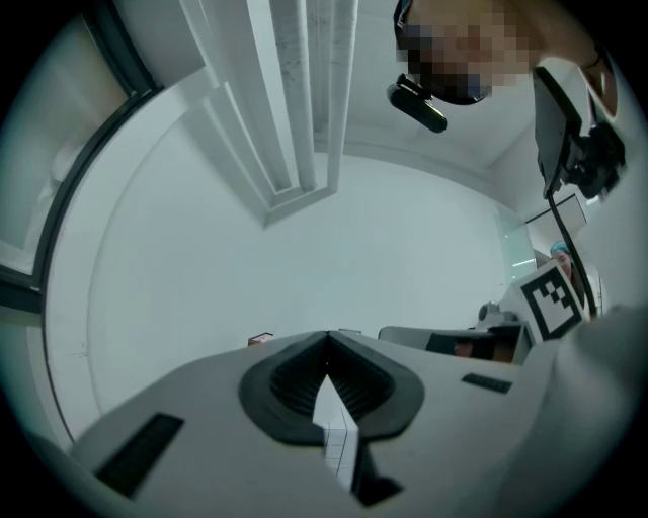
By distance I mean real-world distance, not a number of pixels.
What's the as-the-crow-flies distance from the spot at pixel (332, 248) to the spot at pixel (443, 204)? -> Around 4 feet
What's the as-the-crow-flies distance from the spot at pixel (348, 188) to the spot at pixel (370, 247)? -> Around 2 feet
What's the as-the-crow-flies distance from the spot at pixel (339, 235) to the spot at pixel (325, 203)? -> Around 1 foot
